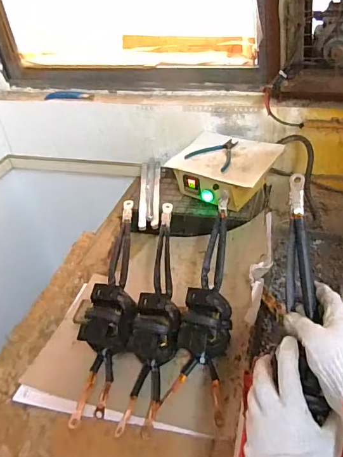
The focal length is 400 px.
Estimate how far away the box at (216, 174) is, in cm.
107.0
